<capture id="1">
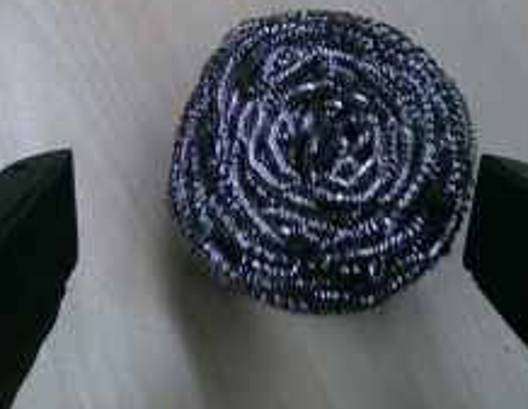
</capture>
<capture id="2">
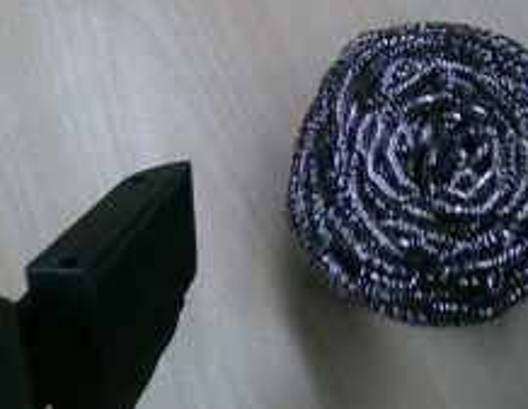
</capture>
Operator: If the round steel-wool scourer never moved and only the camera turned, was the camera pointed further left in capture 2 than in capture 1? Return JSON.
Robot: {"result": "yes"}
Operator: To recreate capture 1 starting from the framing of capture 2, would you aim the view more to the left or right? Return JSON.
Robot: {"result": "right"}
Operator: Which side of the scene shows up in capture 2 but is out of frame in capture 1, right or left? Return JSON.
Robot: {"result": "left"}
